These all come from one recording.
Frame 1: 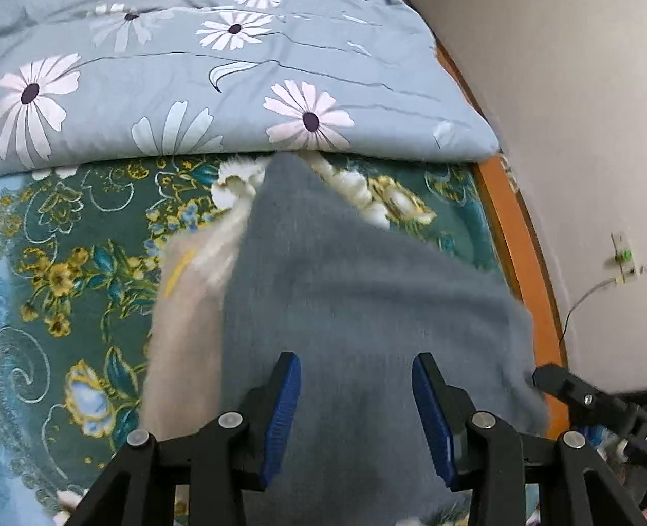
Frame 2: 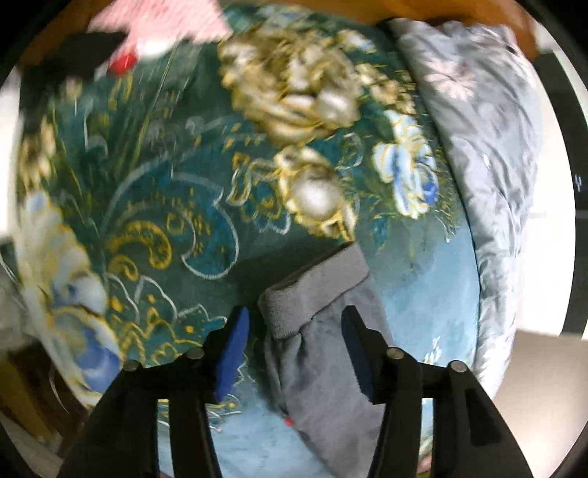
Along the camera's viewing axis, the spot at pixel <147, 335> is 6.3 in out.
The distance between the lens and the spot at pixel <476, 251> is 18.7 in.
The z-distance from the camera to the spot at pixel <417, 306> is 14.0 in.
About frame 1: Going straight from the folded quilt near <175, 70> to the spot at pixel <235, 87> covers 3.8 in.
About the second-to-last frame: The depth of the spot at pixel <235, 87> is 15.0 in.
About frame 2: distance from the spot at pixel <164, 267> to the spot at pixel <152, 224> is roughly 1.5 in
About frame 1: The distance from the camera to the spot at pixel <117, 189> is 13.2 in.
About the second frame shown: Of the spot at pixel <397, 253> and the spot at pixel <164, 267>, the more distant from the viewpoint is the spot at pixel <397, 253>.
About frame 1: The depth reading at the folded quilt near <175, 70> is 13.9 in.
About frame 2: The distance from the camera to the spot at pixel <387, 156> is 12.0 in.
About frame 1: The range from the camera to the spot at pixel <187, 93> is 14.1 in.
